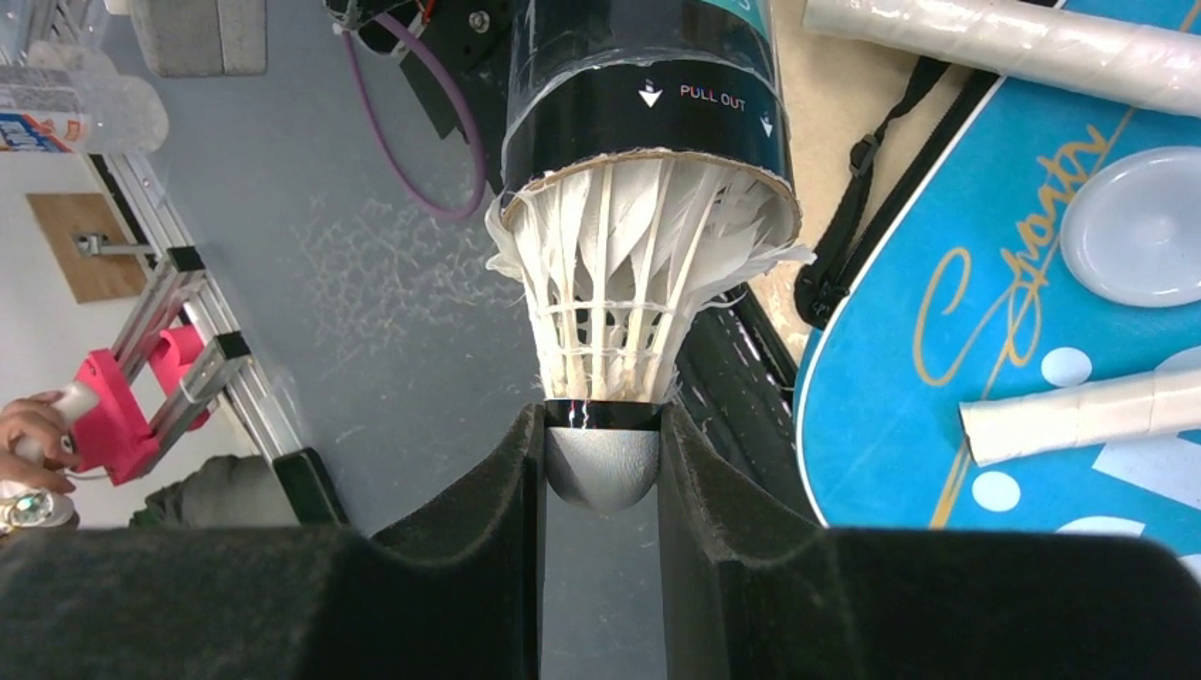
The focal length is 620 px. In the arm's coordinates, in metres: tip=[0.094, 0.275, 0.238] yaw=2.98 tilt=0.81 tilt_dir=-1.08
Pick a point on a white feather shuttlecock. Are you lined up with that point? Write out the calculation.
White feather shuttlecock: pixel (623, 285)
Where the gripper would land if it went straight down: (829, 283)
Error right in the image ≈ 0.012 m, ignoring height (the point only appears left of the landing spot because of the viewpoint)
Error up in the image ≈ 0.034 m
Image right, in the arm's axes = (cos(yaw), sin(yaw)) = (cos(2.98), sin(2.98)) = (-0.987, 0.161)
Image up, in the arm's axes = (-sin(yaw), cos(yaw)) = (-0.161, -0.987)
Move = error right * image right + error up * image up = 0.012 * (-0.987, 0.161) + 0.034 * (-0.161, -0.987) = (-0.017, -0.032) m
Target = tip + move = (0.094, 0.275) + (-0.017, -0.032) = (0.077, 0.243) m
Length of the move = sqrt((-0.017)^2 + (-0.032)^2) = 0.036 m
Lined up (within 0.02 m)? 0.036 >= 0.02, so no
